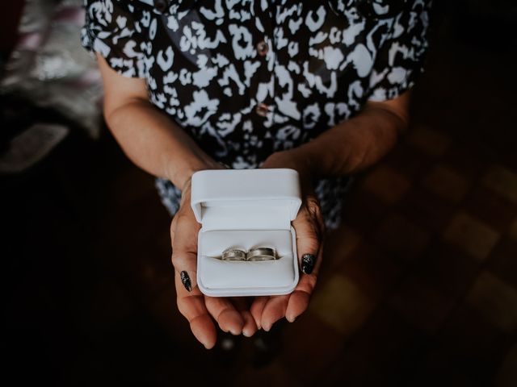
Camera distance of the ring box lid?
About 38.6 cm.
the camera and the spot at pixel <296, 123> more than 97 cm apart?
No
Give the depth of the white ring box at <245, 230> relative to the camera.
Approximately 41.1 cm.
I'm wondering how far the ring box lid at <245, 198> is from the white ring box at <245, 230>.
Roughly 3.4 cm.
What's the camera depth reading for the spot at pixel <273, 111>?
About 45.4 cm from the camera.
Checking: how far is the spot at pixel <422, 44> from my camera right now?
About 44.5 cm from the camera.
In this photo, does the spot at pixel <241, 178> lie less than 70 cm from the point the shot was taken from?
Yes
